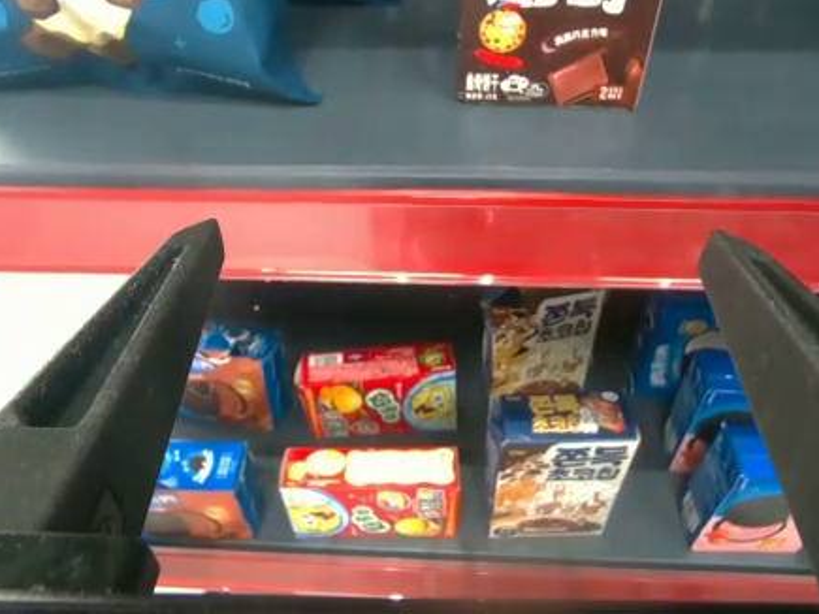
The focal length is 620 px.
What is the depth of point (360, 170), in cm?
27.8
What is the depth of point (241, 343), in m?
0.63
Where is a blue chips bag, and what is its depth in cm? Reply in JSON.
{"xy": [145, 12], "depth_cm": 28.7}
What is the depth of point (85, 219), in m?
0.29
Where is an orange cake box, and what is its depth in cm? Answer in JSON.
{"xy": [360, 492], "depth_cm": 52.6}
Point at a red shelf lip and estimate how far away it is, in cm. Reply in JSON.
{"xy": [326, 236], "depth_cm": 28.1}
